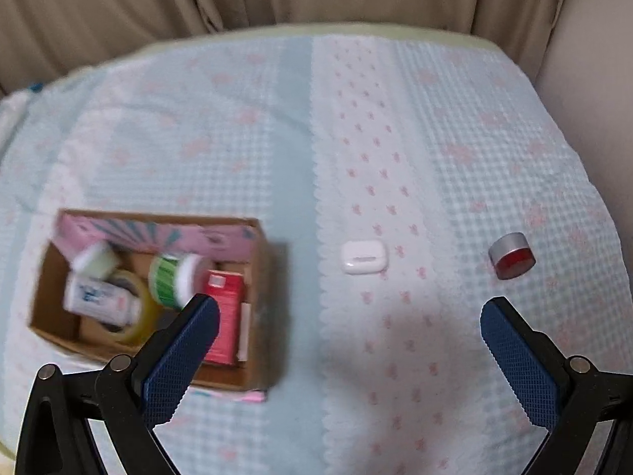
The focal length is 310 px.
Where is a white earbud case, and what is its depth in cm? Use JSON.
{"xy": [364, 257], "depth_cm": 37.1}
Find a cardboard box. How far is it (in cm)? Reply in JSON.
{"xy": [257, 303], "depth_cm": 27.4}
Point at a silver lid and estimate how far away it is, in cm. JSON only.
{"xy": [507, 246], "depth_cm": 34.6}
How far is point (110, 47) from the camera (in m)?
0.637
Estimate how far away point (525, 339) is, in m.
0.077
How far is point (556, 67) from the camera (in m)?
0.651
